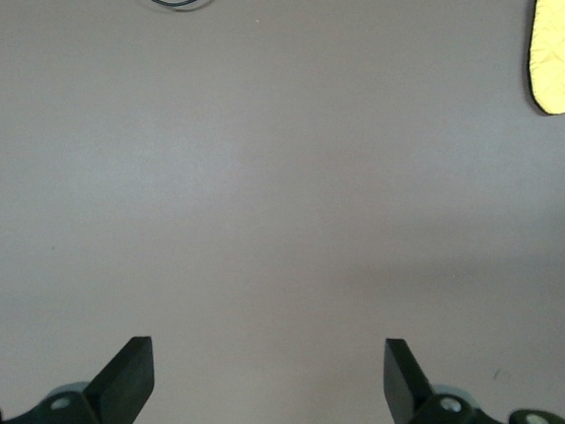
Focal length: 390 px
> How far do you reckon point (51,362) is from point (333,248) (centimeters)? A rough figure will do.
50
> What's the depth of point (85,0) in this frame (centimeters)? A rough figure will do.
62
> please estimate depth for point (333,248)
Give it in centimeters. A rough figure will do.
63
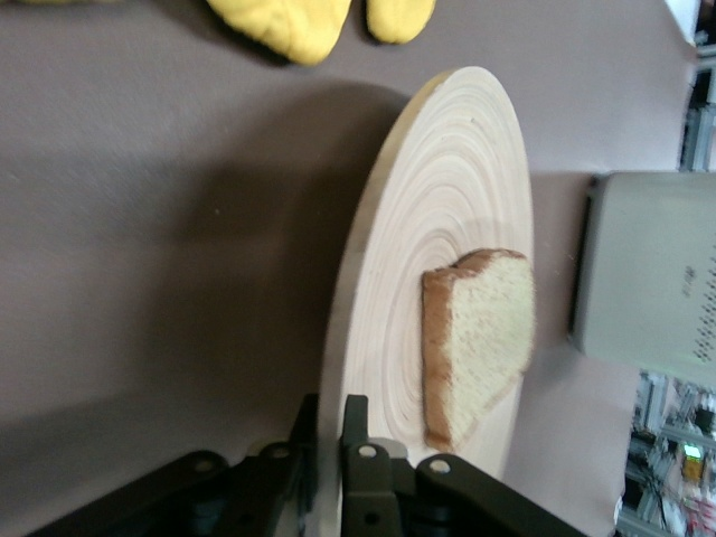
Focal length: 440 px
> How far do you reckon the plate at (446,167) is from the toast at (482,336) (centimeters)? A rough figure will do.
11
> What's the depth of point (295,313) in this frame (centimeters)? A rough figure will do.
22
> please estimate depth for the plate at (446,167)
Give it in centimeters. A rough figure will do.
24
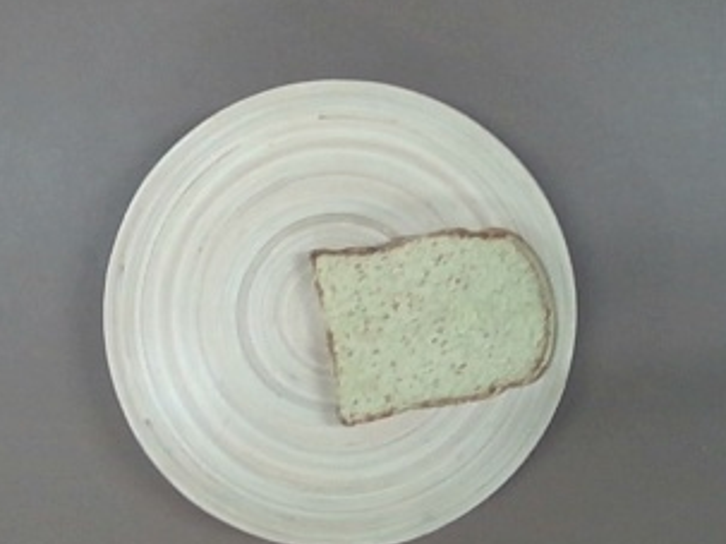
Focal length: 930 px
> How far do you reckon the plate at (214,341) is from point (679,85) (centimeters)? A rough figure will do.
35
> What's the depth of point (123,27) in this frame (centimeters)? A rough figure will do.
62
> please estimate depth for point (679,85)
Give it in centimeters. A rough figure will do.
64
